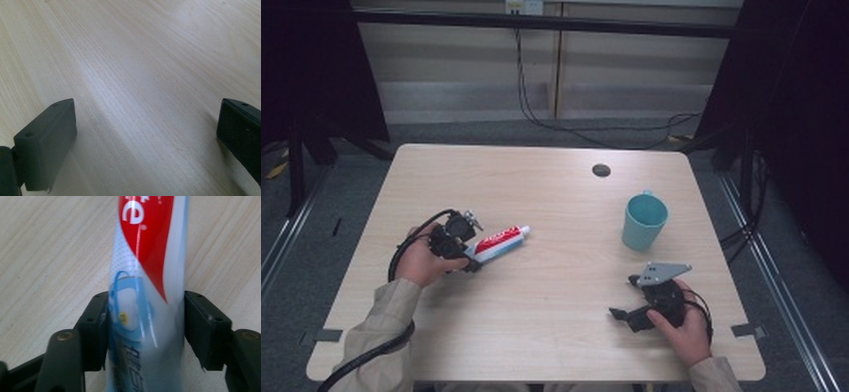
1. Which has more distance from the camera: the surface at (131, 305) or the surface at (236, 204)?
surface at (236, 204)
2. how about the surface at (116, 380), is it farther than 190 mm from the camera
nope
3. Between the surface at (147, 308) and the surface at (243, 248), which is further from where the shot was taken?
surface at (243, 248)
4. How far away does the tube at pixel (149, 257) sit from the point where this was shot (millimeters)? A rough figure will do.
72
